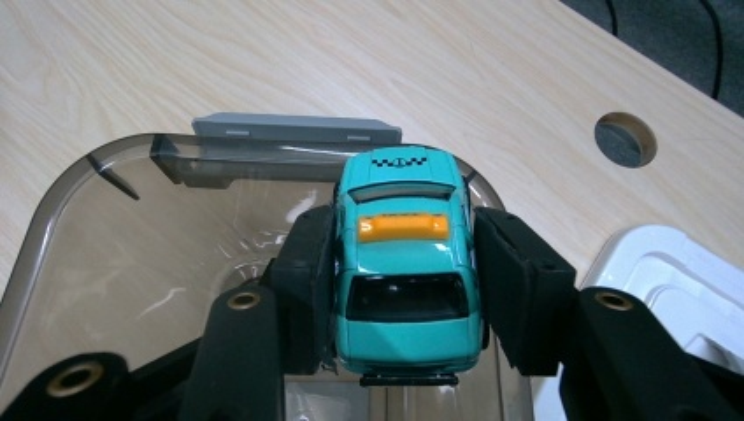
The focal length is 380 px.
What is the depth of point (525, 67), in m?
0.316
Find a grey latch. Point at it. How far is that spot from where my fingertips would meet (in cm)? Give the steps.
Where the fingertips would meet: at (401, 232), depth: about 11.2 cm
Grey latch: at (297, 128), depth: about 15.6 cm
Ahead = object depth - fingertip depth = 15.6 - 11.2 = 4.4 cm
Right of the fingertips: about -3.9 cm
Down from the fingertips: about -4.0 cm
Straight-line distance = sqrt(ahead^2 + right^2 + down^2) = sqrt(4.4^2 + (-3.9)^2 + (-4.0)^2) = 7.1 cm
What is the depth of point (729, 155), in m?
0.296
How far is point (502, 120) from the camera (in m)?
0.298
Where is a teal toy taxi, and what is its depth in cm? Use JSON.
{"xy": [404, 264], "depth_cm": 8.6}
